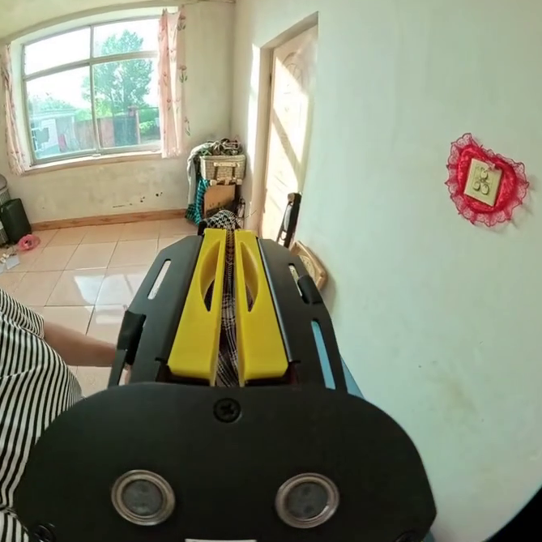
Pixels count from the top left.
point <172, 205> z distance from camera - 3.85 meters
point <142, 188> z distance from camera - 3.46 meters
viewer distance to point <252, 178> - 2.78 meters
